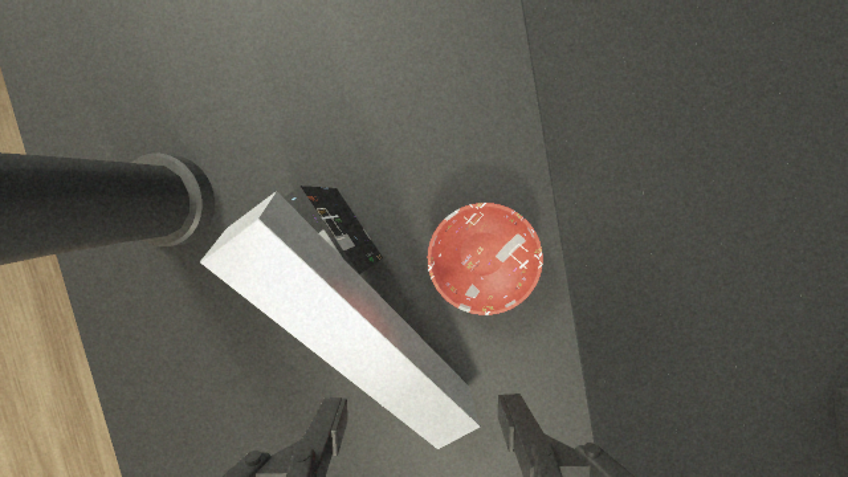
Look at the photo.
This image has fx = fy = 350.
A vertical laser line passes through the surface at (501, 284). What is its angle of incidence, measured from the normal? ~37 degrees
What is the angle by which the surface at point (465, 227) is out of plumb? ~55 degrees
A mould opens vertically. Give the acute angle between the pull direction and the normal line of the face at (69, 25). ~0 degrees
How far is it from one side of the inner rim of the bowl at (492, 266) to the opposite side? ~8.8 centimeters
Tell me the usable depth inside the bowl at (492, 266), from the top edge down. ~3.1 centimeters
